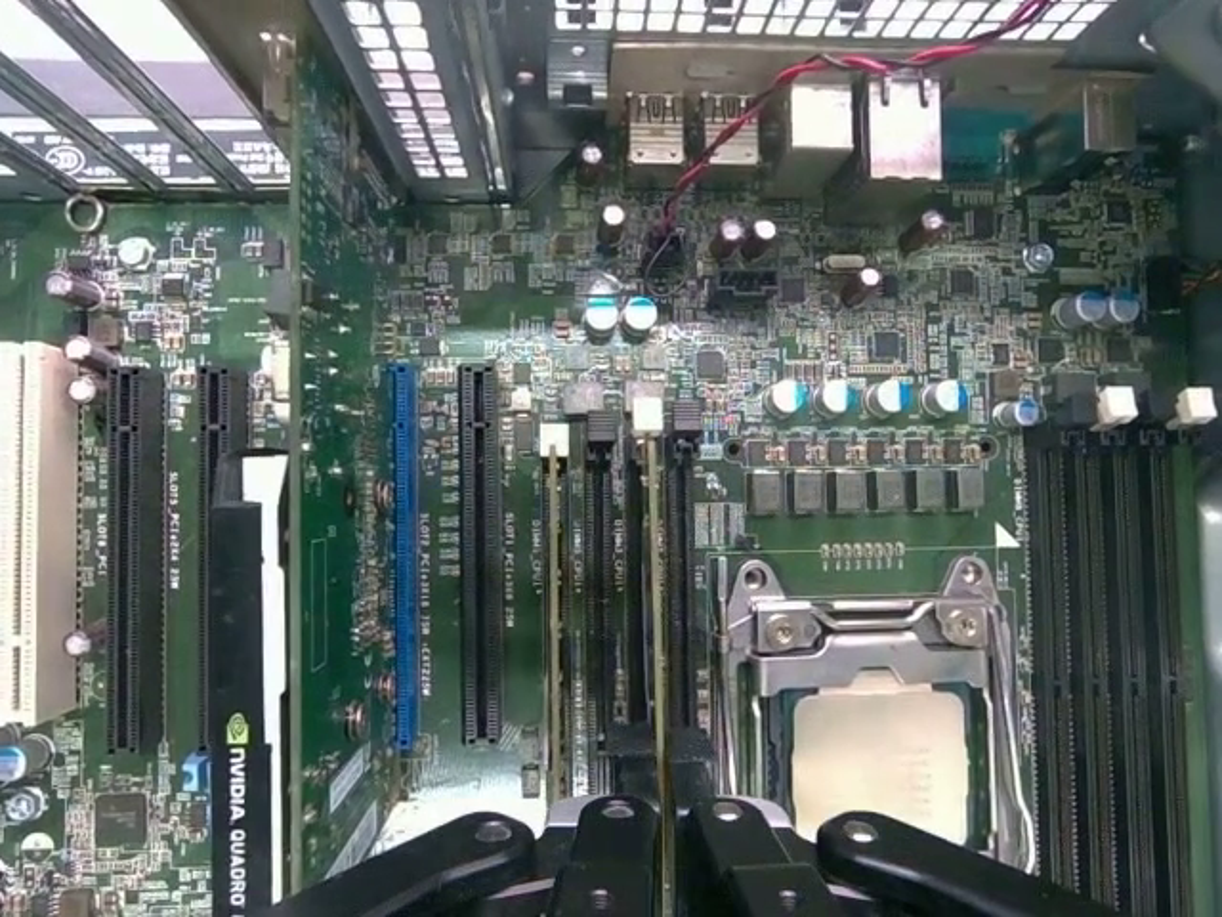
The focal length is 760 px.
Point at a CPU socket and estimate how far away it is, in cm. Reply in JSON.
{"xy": [869, 738], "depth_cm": 18.3}
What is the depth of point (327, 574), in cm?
12.8
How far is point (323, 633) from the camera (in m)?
0.13
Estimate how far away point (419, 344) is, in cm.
18.8
